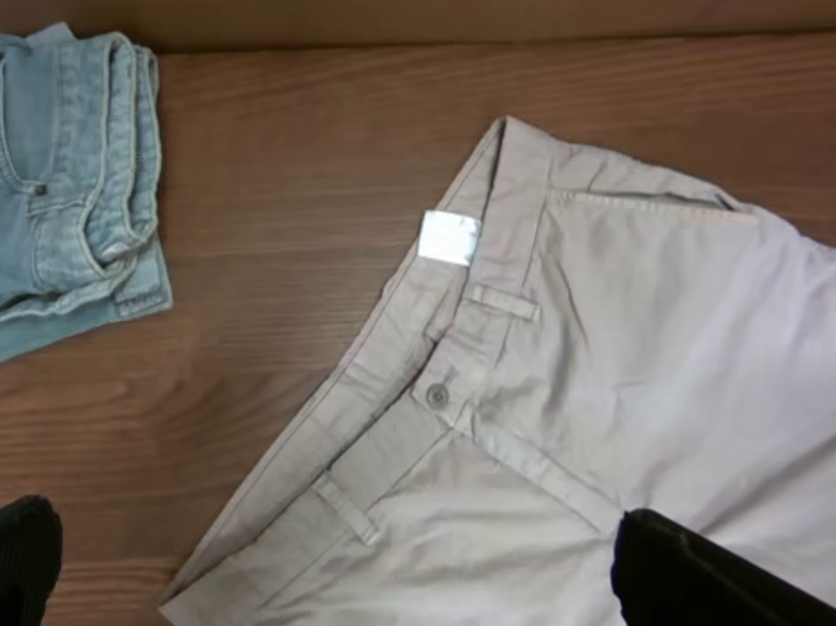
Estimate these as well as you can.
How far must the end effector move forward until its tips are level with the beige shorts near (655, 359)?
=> Close to 31 centimetres.
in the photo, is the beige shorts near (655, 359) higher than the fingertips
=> Yes.
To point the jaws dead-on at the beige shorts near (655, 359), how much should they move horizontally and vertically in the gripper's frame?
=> Go 24 centimetres to the right and 14 centimetres down.
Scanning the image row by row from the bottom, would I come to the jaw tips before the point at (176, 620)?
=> No.
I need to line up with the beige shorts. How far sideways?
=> Should be 24 centimetres to the right.
